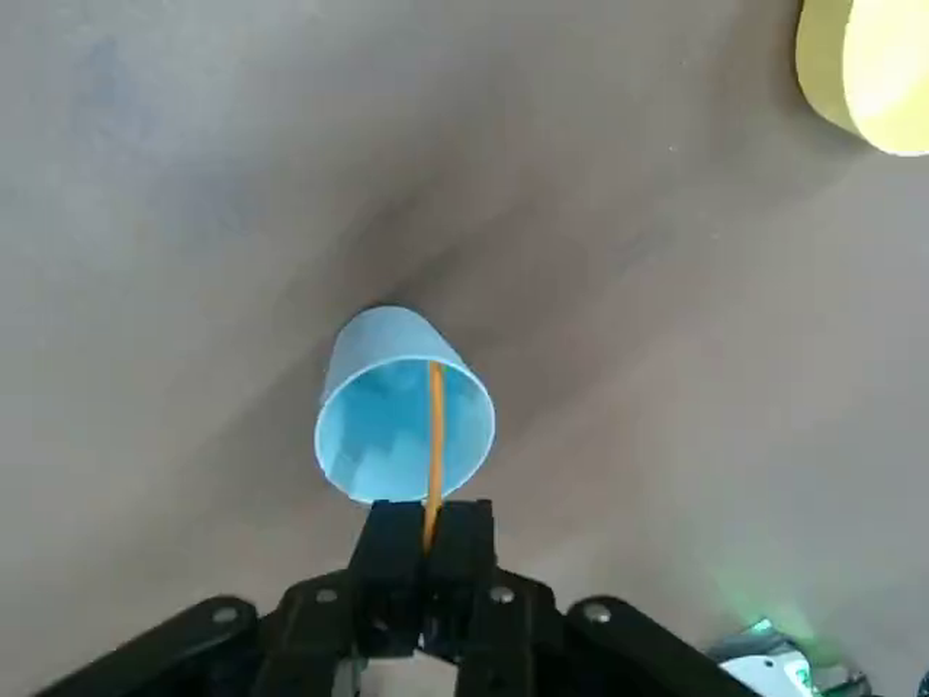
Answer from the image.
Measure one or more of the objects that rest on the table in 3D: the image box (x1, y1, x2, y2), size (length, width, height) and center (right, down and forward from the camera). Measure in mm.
- light blue cup: [315, 306, 495, 502], [74, 74, 76], [-33, 20, 276] mm

